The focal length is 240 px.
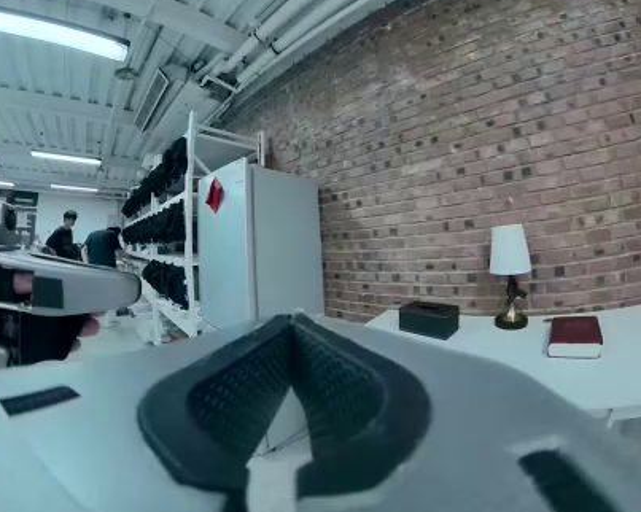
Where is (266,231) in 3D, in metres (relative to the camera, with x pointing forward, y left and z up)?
(1.092, 0.250, 0.110)

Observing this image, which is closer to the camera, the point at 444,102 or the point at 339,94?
the point at 444,102

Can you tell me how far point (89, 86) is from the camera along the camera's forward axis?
155.3 cm

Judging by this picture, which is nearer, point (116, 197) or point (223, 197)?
point (223, 197)

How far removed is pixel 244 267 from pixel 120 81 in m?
2.457

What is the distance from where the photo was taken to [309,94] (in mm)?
1438

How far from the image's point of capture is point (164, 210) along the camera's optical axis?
1.337m

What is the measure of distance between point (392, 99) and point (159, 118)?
2.654m

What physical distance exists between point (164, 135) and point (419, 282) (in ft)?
11.499

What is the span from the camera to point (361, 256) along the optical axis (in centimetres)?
134.1

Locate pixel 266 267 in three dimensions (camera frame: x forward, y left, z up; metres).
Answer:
(1.094, 0.246, -0.059)

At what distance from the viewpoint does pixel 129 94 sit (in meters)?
1.858

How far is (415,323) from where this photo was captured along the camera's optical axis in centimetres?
91.3

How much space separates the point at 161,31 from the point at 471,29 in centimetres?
225.9

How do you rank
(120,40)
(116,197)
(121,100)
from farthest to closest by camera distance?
(116,197)
(121,100)
(120,40)

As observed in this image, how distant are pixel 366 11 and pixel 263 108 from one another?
1137 mm

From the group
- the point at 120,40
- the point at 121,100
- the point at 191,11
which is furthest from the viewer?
the point at 121,100

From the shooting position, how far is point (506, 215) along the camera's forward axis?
880 millimetres

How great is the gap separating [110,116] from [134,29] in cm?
153.5

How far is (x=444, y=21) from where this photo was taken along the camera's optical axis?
0.816 m

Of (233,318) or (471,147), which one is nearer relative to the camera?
(471,147)

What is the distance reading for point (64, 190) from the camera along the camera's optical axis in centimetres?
319.5

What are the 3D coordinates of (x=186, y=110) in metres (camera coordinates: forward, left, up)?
(2.002, 1.428, 1.521)
